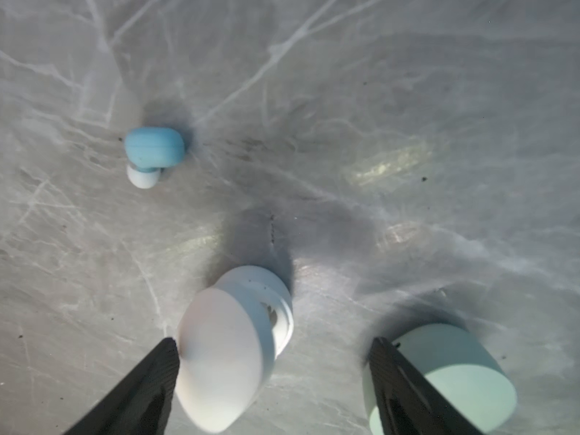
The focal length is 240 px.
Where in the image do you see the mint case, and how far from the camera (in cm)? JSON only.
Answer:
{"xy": [462, 379], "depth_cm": 9.8}

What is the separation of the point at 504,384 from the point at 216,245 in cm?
12.4

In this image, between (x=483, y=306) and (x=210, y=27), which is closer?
(x=210, y=27)

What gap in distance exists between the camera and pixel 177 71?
0.088 metres

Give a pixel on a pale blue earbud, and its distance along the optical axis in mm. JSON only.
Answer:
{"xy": [153, 151], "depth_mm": 85}

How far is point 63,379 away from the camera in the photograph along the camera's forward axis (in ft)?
0.511

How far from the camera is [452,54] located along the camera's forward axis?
0.271 ft

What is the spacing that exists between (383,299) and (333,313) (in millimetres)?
24

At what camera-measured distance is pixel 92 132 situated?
97 mm

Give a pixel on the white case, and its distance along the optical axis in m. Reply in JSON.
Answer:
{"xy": [231, 350], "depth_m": 0.091}

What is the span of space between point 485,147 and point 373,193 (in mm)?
41

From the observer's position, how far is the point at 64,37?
0.085 metres

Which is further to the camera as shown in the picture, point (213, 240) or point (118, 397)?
point (213, 240)

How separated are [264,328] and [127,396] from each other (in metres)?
0.045

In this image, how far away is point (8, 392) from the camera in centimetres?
16.6

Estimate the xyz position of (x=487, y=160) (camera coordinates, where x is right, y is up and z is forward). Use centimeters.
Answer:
(7.2, 2.0, 9.4)

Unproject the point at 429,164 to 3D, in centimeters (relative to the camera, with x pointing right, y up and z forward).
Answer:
(5.2, 1.9, 9.5)

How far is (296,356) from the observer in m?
0.134

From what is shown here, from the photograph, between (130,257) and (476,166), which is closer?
(476,166)

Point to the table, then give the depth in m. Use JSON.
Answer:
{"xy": [423, 113], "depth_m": 0.089}

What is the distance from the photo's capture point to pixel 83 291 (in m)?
0.128
